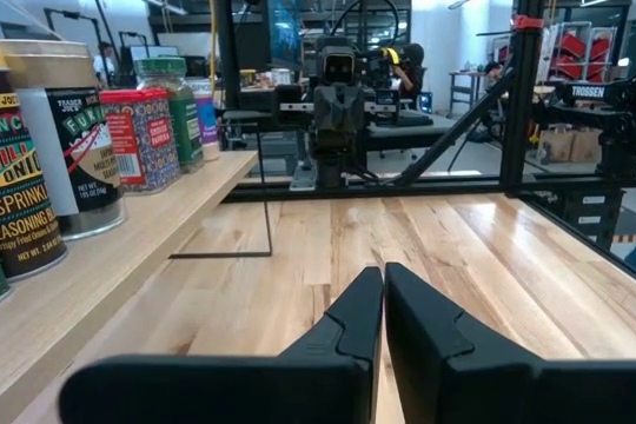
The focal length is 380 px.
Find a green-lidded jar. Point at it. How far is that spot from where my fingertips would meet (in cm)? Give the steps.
Where the fingertips would meet: at (386, 282), depth ≈ 11.0 cm
Green-lidded jar: at (161, 71), depth ≈ 36.0 cm
Forward = object depth - fingertip depth = 36.0 - 11.0 = 25.0 cm
Right of the fingertips ≈ -19.0 cm
Down from the fingertips ≈ -15.6 cm
Distance = √(forward² + right² + down²) = √(25.0² + (-19.0)² + (-15.6)²) = 35.1 cm
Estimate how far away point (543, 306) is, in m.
0.42
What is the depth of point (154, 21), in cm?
409.2
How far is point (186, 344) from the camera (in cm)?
37.3
